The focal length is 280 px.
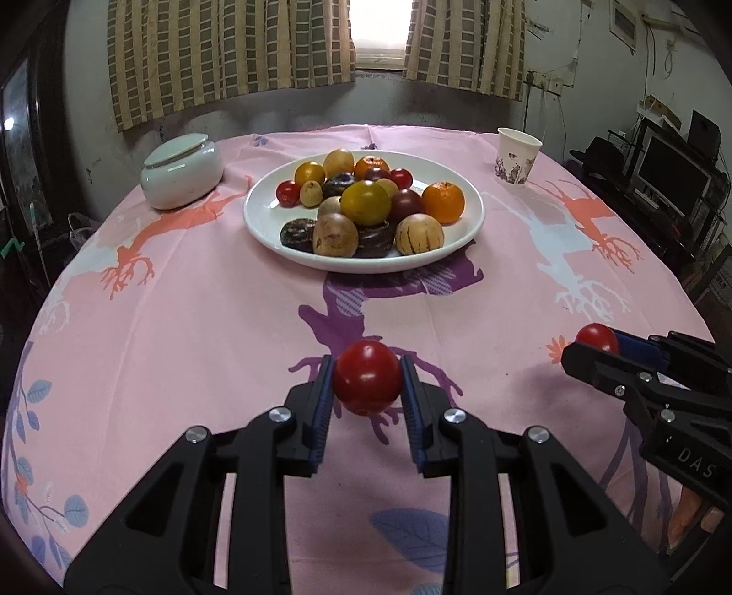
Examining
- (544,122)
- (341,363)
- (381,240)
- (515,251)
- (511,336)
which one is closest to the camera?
(341,363)

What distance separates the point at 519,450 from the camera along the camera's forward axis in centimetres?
6.4

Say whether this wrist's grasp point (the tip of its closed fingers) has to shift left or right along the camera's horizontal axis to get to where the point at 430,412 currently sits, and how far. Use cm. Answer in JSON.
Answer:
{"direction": "right", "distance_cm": 2.1}

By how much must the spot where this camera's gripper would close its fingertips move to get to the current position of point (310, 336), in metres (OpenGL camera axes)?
(-0.038, 0.002, -0.062)

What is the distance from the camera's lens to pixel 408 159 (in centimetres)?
35.8

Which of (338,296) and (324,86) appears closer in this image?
(338,296)

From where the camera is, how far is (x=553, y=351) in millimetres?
182

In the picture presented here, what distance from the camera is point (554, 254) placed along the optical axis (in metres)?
0.263

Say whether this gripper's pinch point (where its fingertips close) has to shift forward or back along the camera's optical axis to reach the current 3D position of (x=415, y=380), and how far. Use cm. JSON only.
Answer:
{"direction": "back", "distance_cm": 3.1}

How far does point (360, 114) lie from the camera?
0.885 m

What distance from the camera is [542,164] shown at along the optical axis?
17.74 inches

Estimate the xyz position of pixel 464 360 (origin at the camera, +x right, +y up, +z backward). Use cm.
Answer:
(6.8, -4.8, -18.1)

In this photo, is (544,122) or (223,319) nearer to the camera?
(223,319)

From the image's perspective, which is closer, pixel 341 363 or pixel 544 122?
pixel 341 363

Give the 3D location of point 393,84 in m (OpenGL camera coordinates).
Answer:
(0.098, 0.737, -0.812)

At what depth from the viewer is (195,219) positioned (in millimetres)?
301

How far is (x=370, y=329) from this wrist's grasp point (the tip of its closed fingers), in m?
0.068

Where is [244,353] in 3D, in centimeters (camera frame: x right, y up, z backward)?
(-8.5, -4.4, -18.1)

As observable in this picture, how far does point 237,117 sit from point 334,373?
1.066 meters

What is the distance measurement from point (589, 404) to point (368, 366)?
0.180 metres

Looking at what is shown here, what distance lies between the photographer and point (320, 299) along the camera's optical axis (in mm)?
216

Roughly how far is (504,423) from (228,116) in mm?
1133

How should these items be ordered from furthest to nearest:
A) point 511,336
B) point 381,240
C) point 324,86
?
point 324,86
point 381,240
point 511,336

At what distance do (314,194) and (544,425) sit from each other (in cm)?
30.1

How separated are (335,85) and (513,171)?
0.773 meters

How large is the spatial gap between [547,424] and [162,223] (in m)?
0.464

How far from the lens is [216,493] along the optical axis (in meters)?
0.056
